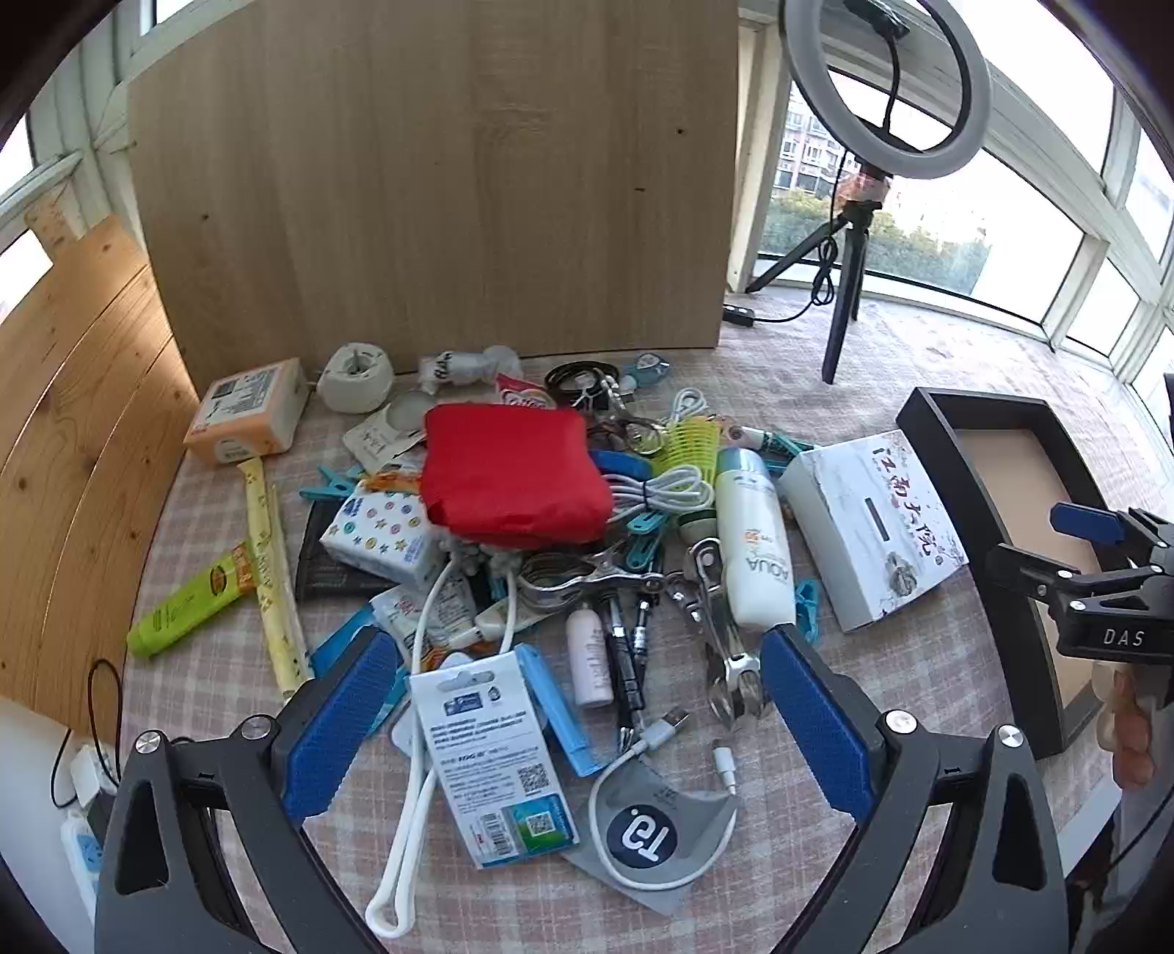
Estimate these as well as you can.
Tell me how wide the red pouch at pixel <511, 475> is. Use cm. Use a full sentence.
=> Width-wise, the red pouch at pixel <511, 475> comes in at 9.9 cm.
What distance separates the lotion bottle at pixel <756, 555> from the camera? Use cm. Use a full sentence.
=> The lotion bottle at pixel <756, 555> is at a depth of 22.7 cm.
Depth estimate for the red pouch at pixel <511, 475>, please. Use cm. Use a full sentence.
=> The camera sees the red pouch at pixel <511, 475> at a depth of 23.1 cm.
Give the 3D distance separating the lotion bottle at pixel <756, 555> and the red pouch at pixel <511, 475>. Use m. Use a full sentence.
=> Measured point to point, the lotion bottle at pixel <756, 555> and the red pouch at pixel <511, 475> are 0.136 m apart.
